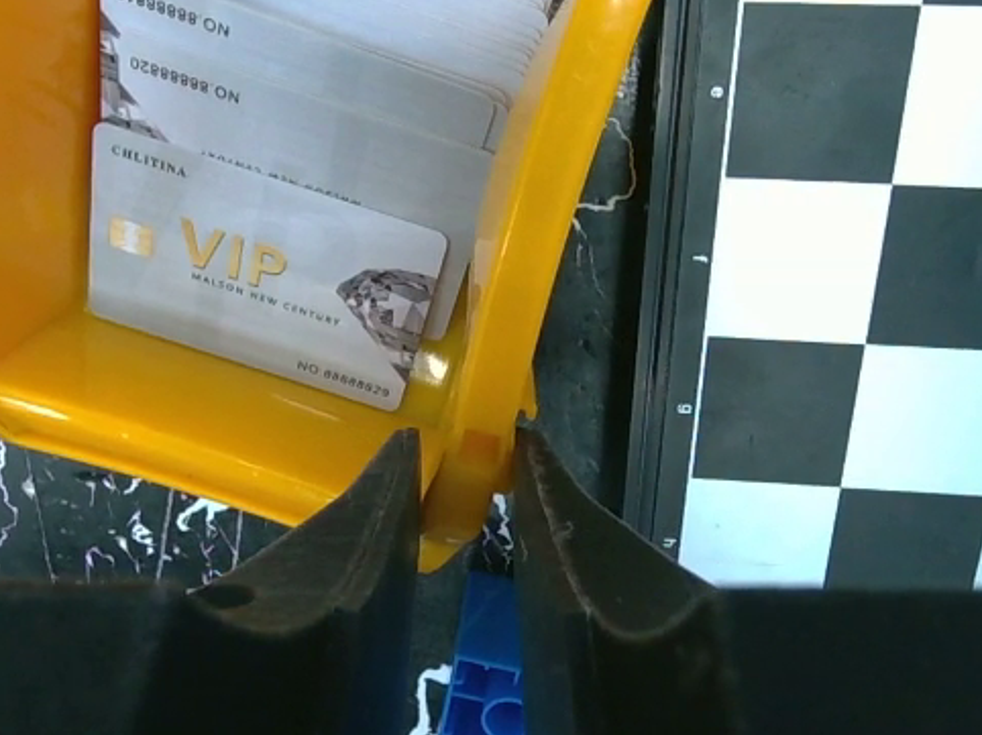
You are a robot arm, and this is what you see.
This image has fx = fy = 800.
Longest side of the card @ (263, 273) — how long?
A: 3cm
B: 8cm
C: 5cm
B

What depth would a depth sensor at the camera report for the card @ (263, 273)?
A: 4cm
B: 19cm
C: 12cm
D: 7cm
B

